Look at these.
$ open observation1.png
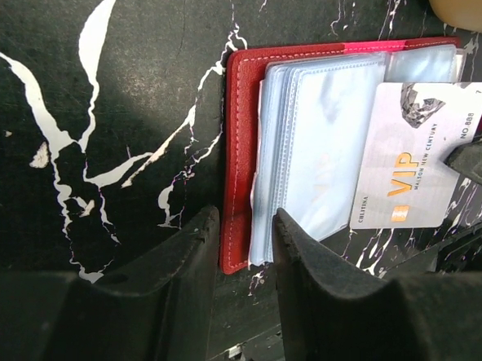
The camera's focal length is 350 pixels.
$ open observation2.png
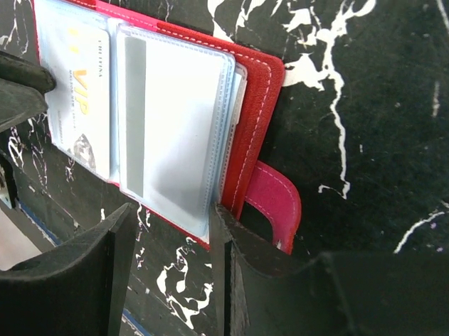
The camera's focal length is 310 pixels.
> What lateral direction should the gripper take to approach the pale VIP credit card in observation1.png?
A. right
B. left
A.
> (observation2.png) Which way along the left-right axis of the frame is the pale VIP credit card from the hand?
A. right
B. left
B.
